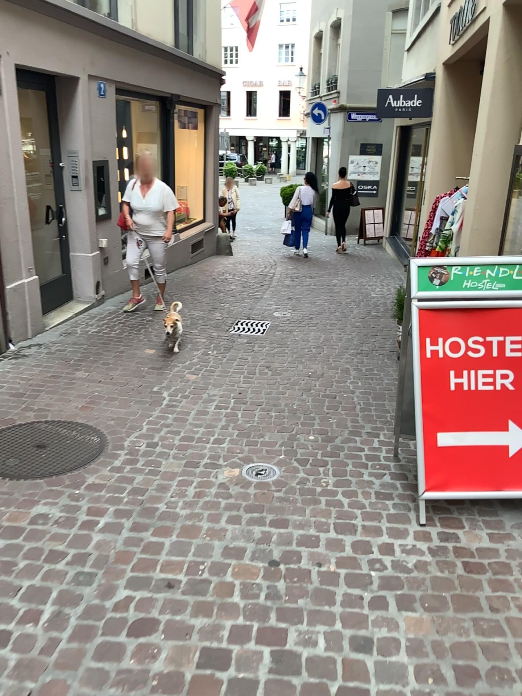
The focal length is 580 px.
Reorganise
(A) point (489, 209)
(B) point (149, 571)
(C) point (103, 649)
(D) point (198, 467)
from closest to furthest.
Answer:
(C) point (103, 649), (B) point (149, 571), (D) point (198, 467), (A) point (489, 209)

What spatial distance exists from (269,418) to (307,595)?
1.69 metres

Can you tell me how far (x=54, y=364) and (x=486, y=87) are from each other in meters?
3.91

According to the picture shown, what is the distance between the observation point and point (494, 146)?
4.30 m

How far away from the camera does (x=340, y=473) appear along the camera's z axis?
10.1ft

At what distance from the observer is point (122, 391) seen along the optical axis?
4125 millimetres

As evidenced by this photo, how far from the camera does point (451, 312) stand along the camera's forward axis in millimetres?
2660

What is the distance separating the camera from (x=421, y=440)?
8.63ft

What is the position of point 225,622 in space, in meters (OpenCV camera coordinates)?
(-0.12, 0.98, 2.01)

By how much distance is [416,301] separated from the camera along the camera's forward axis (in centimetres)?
266

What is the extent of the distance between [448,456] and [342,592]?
0.85m

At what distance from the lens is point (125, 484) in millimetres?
2932

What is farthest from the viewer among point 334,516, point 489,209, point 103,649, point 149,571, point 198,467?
point 489,209

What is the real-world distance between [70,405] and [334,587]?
7.64 feet

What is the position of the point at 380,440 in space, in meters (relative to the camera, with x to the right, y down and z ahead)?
(0.72, 0.60, 3.46)

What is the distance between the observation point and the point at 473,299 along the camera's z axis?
264 cm

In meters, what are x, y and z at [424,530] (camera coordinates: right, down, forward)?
(0.72, 0.83, 2.54)

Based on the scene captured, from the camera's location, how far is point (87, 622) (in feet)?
6.63

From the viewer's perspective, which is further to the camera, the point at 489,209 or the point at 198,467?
the point at 489,209

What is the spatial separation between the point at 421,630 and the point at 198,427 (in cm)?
196

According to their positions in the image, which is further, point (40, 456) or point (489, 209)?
point (489, 209)

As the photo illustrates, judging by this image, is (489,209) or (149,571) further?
(489,209)

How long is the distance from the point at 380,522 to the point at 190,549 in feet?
2.82
